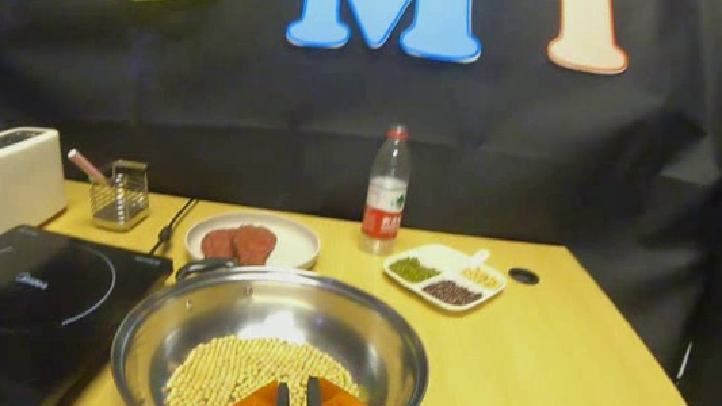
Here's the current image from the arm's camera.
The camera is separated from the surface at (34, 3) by 640 millimeters.
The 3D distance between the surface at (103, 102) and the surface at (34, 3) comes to 332 millimeters.
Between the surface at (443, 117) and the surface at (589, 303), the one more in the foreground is the surface at (589, 303).
